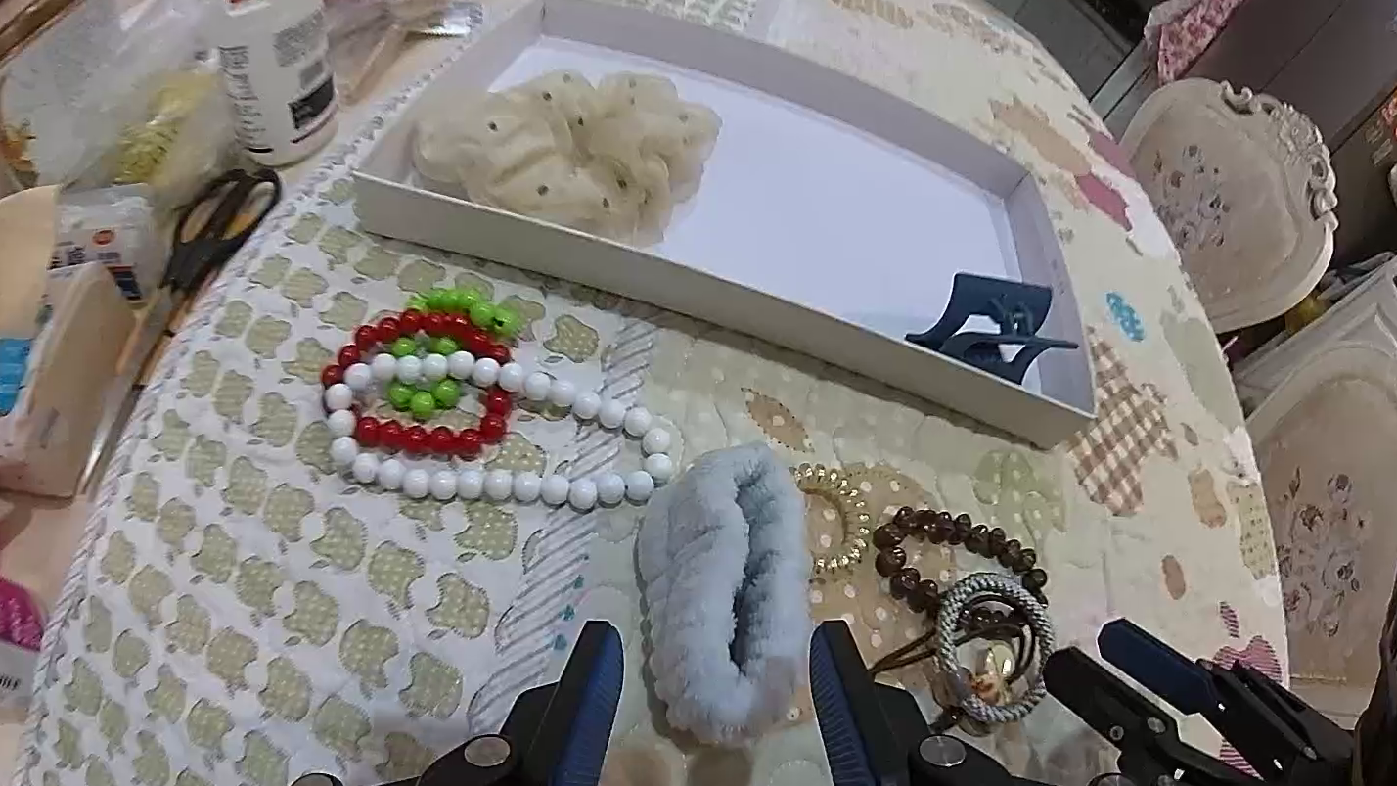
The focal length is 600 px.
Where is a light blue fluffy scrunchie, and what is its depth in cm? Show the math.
Location: (720, 543)
Endpoints: (712, 452), (742, 741)
Size in pixels = sqrt((742 - 712)**2 + (741 - 452)**2) = 291 px
Actual size ~ 7.8 cm
Distance = focal length * actual size / size in pixels = 600 * 7.8 / 291 = 16.1 cm
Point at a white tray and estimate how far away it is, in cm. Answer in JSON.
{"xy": [834, 216], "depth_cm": 28.1}
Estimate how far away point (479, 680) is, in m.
0.16
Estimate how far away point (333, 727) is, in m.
0.14
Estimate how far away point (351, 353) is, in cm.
17.8
